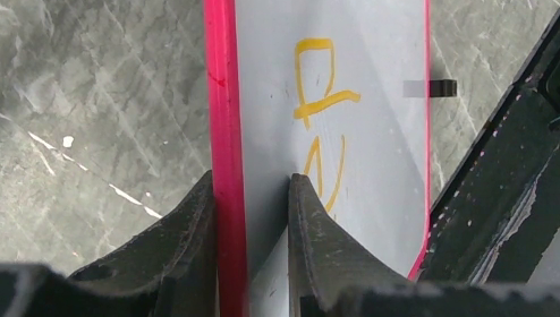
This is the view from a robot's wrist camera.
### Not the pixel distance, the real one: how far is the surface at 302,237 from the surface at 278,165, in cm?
My estimate is 5 centimetres.

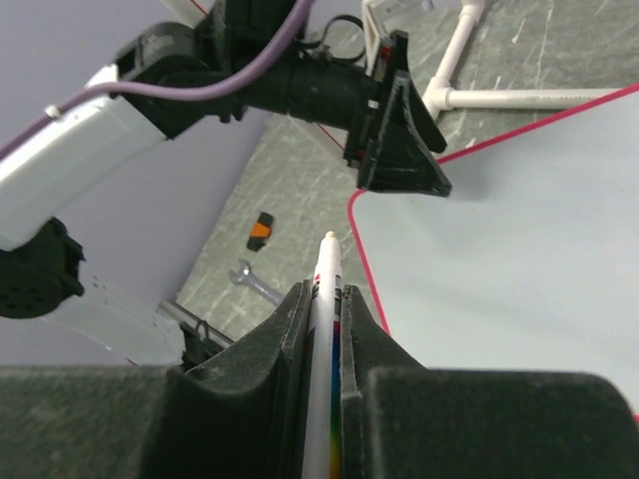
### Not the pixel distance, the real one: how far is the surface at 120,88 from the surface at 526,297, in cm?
My estimate is 40 centimetres.

